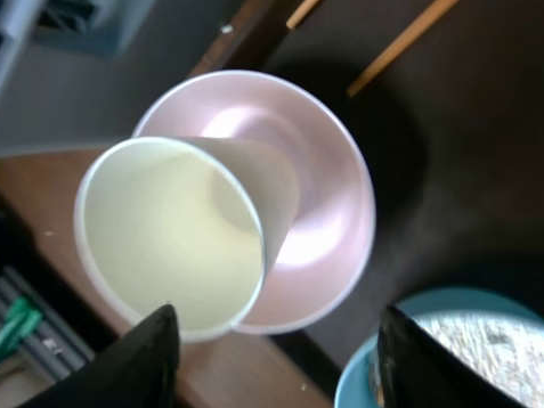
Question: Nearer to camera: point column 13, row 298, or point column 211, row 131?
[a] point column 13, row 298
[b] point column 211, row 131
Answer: [b] point column 211, row 131

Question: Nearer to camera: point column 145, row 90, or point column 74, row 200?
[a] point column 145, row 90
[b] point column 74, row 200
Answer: [a] point column 145, row 90

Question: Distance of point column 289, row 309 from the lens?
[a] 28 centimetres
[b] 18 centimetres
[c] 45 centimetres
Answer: [b] 18 centimetres

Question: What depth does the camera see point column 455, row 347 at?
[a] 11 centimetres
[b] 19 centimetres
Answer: [b] 19 centimetres

